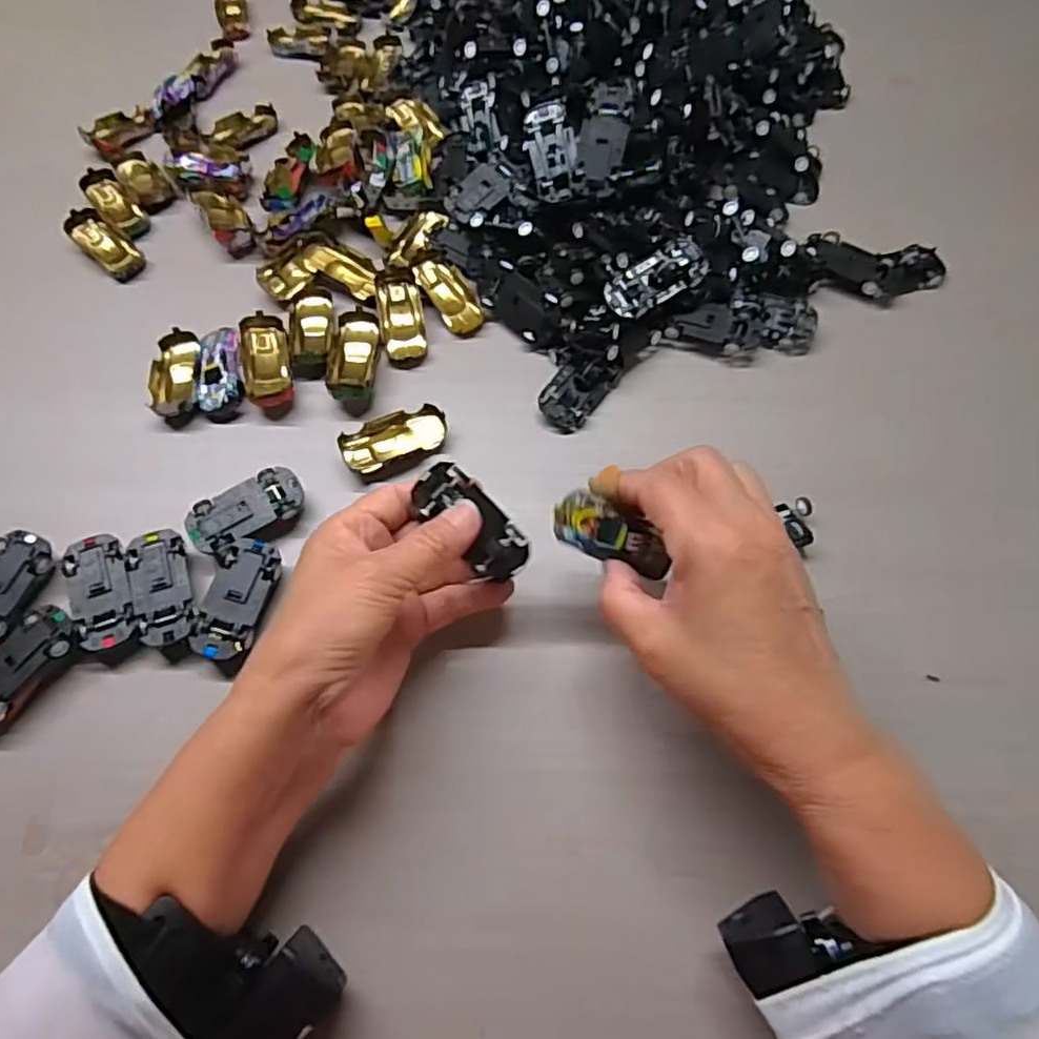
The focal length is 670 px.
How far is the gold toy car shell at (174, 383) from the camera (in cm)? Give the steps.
Opposite edges: (177, 327), (169, 426)
Physical span ≈ 6.4 cm
Apparent span = √((177 − 169)² + (426 − 327)²) = 99 px
Distance from the camera = focal length × physical span ÷ apparent span = 670 × 6.4 ÷ 99 = 43.3 cm
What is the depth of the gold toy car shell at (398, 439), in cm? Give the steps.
Opposite edges: (345, 465), (446, 419)
Physical span ≈ 6.6 cm
Apparent span = √((446 − 345)² + (465 − 419)²) = 111 px
Distance from the camera = focal length × physical span ÷ apparent span = 670 × 6.6 ÷ 111 = 39.8 cm
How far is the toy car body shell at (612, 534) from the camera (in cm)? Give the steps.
Opposite edges: (553, 511), (671, 560)
Physical span ≈ 6.1 cm
Apparent span = √((671 − 553)² + (560 − 511)²) = 128 px
Distance from the camera = focal length × physical span ÷ apparent span = 670 × 6.1 ÷ 128 = 31.9 cm
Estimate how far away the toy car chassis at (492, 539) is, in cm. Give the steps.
Opposite edges: (422, 475), (517, 573)
Physical span ≈ 6.6 cm
Apparent span = √((517 − 422)² + (573 − 475)²) = 136 px
Distance from the camera = focal length × physical span ÷ apparent span = 670 × 6.6 ÷ 136 = 32.5 cm
